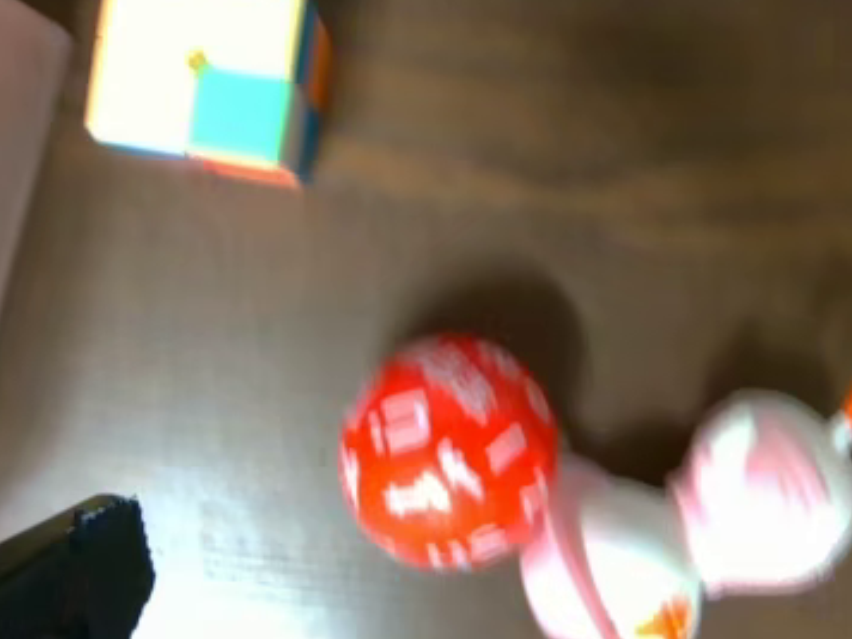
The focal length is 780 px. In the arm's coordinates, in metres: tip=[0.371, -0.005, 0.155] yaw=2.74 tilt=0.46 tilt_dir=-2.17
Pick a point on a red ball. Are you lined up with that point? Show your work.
Red ball: pixel (448, 443)
Where the gripper would land: (464, 425)
Error right in the image ≈ -0.005 m
Error up in the image ≈ -0.004 m
Image right, in the arm's axes = (cos(yaw), sin(yaw)) = (cos(2.74), sin(2.74)) = (-0.920, 0.391)
Image up, in the arm's axes = (-sin(yaw), cos(yaw)) = (-0.391, -0.920)
Move = error right × image right + error up × image up = -0.005 × (-0.920, 0.391) + (-0.004) × (-0.391, -0.920) = (0.006, 0.002) m
Target = tip + move = (0.371, -0.005) + (0.006, 0.002) = (0.377, -0.003) m
Length of the move = √(0.006² + 0.002²) = 0.006 m
Lined up (within 0.02 m)? 0.006 < 0.02, so yes
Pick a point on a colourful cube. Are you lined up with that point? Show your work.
Colourful cube: pixel (209, 77)
Where the gripper would land: (464, 425)
Error right in the image ≈ -0.067 m
Error up in the image ≈ 0.090 m
Image right, in the arm's axes = (cos(yaw), sin(yaw)) = (cos(2.74), sin(2.74)) = (-0.920, 0.391)
Image up, in the arm's axes = (-sin(yaw), cos(yaw)) = (-0.391, -0.920)
Move = error right × image right + error up × image up = -0.067 × (-0.920, 0.391) + 0.090 × (-0.391, -0.920) = (0.026, -0.109) m
Target = tip + move = (0.371, -0.005) + (0.026, -0.109) = (0.397, -0.114) m
Length of the move = √(0.026² + (-0.109)²) = 0.112 m
Lined up (within 0.02 m)? 0.112 ≥ 0.02, so no
